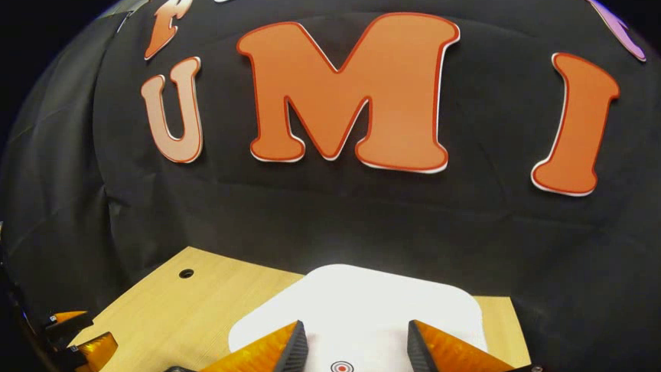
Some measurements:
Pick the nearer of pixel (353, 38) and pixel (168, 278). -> Should be pixel (353, 38).
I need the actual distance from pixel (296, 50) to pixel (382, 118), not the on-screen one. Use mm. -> Looks like 187 mm.
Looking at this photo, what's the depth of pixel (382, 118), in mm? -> Close to 350 mm.
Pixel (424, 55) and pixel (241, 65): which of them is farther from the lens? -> My answer is pixel (241, 65).
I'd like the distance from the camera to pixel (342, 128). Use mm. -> The depth is 379 mm.
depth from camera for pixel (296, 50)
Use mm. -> The camera is 332 mm from pixel (296, 50).
